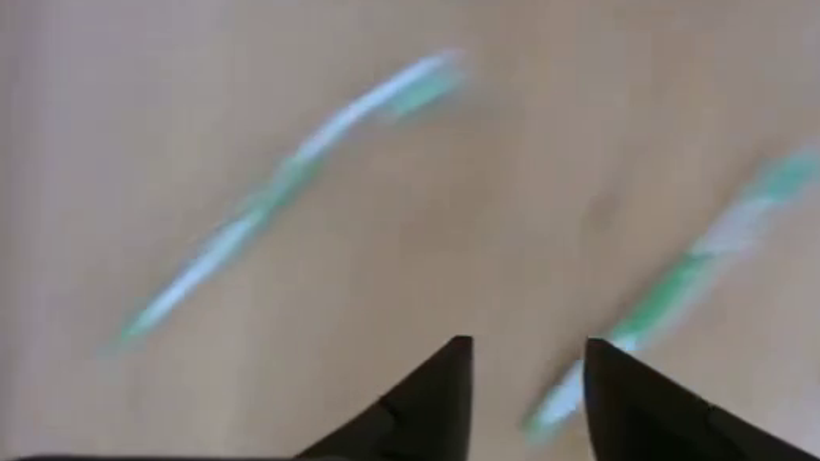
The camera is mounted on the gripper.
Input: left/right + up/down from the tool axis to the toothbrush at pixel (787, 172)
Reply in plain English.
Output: For a straight-on approach to the toothbrush at pixel (787, 172), shift the end effector 13.4 cm right and 1.7 cm up.
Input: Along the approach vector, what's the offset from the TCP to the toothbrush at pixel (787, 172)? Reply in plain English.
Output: The along-axis distance from the fingertips to the toothbrush at pixel (787, 172) works out to 14.3 cm.
